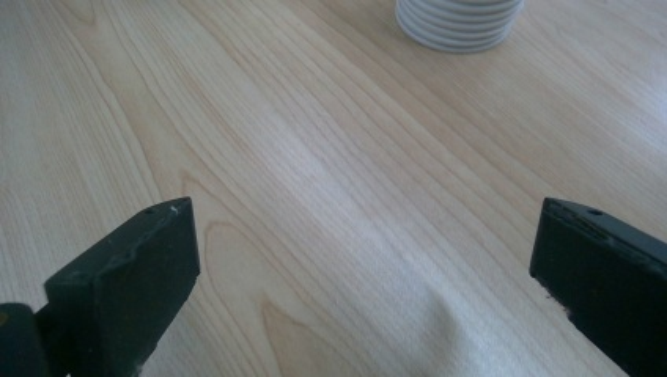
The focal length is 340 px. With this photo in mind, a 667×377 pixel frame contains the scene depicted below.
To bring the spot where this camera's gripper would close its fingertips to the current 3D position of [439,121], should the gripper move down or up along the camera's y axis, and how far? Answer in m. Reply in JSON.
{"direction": "up", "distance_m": 0.041}

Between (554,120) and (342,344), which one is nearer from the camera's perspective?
(342,344)

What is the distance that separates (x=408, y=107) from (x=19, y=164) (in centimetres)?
19.4

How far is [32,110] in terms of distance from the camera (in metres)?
0.180

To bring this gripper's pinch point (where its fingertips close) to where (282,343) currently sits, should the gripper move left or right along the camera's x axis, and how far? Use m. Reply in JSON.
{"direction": "left", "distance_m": 0.027}

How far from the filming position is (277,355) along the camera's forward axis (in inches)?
4.80

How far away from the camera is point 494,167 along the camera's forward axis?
0.529 feet

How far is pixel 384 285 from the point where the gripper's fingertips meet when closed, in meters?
0.040

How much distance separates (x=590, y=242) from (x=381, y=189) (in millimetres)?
91

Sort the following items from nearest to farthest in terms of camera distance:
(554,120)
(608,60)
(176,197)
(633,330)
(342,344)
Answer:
(633,330) → (342,344) → (176,197) → (554,120) → (608,60)

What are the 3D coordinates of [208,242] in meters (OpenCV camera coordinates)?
(-0.052, 0.023, 0.143)

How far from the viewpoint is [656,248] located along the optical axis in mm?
64

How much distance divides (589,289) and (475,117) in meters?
0.120

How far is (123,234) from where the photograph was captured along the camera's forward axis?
0.069 meters

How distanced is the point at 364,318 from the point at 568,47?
200mm

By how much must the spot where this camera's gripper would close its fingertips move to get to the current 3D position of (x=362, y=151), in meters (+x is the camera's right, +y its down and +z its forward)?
(0.006, -0.024, 0.054)

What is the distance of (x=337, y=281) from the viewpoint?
135 millimetres

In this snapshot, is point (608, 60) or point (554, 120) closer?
point (554, 120)

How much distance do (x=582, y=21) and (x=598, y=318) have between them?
22.1 centimetres

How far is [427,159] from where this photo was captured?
0.163 meters

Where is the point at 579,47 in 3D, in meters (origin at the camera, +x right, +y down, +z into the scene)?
(0.148, -0.084, 0.203)

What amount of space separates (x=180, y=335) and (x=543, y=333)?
13.4 centimetres

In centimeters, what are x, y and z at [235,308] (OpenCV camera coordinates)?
(-3.7, 4.6, 13.0)

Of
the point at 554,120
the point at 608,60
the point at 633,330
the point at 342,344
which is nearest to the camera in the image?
the point at 633,330

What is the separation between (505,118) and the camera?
0.578 feet

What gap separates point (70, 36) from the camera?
0.209 metres

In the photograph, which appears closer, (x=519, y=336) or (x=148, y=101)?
(x=519, y=336)
